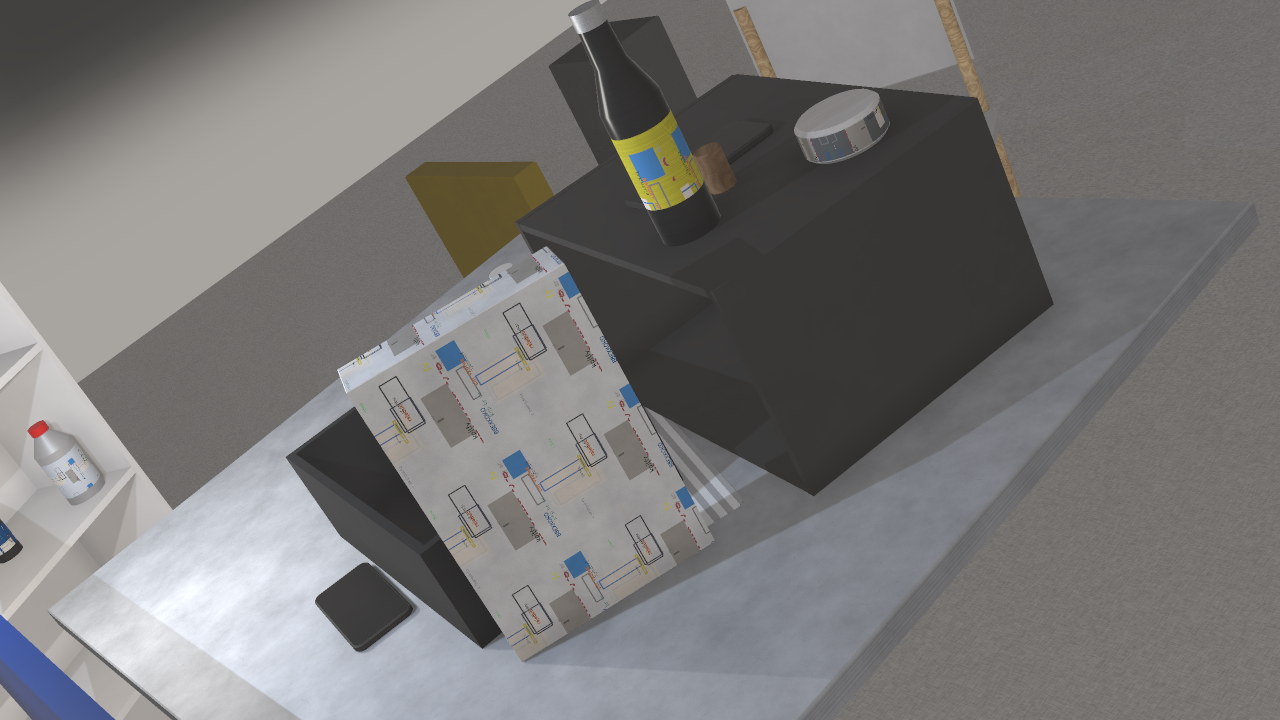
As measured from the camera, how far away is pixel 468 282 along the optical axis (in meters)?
2.178

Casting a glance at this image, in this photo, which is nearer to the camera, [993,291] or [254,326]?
[993,291]

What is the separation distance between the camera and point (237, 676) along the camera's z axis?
1522 mm

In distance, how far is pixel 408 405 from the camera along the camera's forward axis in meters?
1.201

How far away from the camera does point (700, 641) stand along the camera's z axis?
48.43 inches

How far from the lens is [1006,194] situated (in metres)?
1.359

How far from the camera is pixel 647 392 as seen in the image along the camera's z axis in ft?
5.306

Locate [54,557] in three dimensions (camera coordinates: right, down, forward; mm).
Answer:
(-900, 304, 2228)

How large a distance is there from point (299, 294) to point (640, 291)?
3.883 meters

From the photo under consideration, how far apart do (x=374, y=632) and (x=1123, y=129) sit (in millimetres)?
2692

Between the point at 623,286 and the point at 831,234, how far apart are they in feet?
1.432

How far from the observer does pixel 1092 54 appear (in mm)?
4005

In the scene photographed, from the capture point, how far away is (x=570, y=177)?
5.090m

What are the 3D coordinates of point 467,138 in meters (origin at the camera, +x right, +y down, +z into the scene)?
(-0.724, -0.930, 6.082)

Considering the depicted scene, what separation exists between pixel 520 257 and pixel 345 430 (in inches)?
23.24

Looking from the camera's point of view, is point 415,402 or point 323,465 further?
point 323,465

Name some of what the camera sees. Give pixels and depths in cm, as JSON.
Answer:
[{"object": "cylinder", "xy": [715, 168], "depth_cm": 139.0}, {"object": "bottle", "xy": [645, 134], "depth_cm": 128.9}]

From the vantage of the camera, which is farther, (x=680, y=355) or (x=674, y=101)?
(x=674, y=101)
